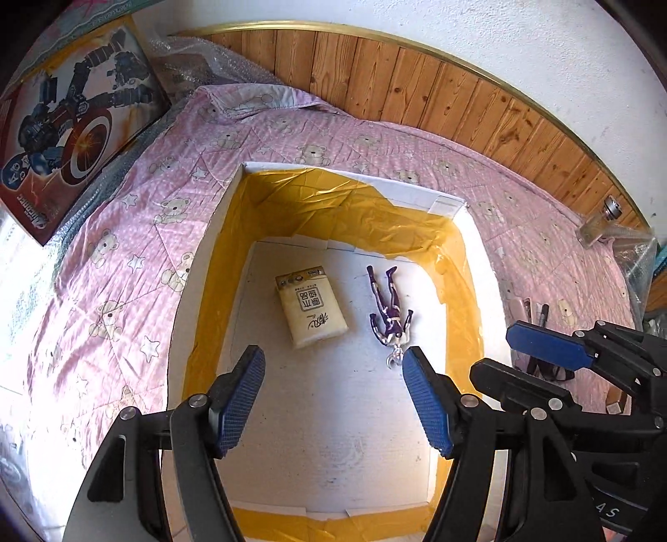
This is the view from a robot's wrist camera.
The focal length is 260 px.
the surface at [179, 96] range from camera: 409 mm
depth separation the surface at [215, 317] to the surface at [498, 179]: 301 mm
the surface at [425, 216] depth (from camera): 249 mm
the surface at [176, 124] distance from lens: 385 mm
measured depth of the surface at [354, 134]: 470 mm
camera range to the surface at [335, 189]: 230 mm
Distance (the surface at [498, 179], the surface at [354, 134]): 371 mm
